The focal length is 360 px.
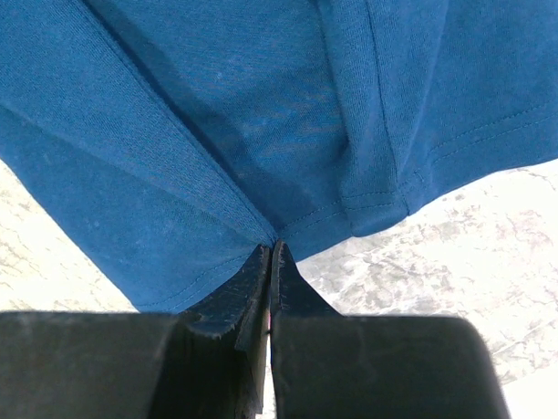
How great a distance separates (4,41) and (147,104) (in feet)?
0.159

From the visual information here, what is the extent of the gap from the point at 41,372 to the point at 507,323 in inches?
10.76

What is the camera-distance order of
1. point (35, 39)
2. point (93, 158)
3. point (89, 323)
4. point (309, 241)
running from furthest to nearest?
point (309, 241) → point (93, 158) → point (35, 39) → point (89, 323)

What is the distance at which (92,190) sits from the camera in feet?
0.507

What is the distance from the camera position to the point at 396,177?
6.01 inches

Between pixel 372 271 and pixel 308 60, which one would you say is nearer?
pixel 308 60

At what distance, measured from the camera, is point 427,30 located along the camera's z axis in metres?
0.126

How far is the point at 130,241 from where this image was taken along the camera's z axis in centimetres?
16.2

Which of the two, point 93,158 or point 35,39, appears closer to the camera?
point 35,39

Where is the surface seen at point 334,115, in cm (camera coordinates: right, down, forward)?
(2.3, -3.9, 15.0)

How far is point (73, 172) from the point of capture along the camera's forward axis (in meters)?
0.152

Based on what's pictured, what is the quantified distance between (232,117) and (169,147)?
34 mm

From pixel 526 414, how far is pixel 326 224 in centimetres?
25.5

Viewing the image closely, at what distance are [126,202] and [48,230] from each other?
57 mm

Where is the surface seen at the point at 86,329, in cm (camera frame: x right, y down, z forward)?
(-1.8, 1.1, 3.4)

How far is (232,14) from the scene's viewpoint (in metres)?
0.133

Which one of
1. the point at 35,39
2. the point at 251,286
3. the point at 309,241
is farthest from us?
the point at 309,241

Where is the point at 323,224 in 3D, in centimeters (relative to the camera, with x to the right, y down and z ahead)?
(2.2, 0.7, 18.1)

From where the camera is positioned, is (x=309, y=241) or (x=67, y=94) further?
(x=309, y=241)

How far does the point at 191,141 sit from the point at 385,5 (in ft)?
0.264

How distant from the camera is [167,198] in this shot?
0.503ft

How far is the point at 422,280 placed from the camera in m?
0.212

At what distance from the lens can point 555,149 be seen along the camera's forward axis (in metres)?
0.155
